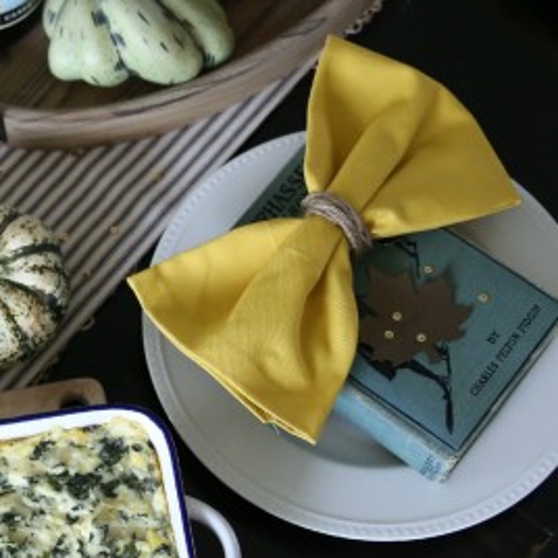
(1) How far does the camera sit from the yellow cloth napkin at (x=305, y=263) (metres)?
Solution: 1.46
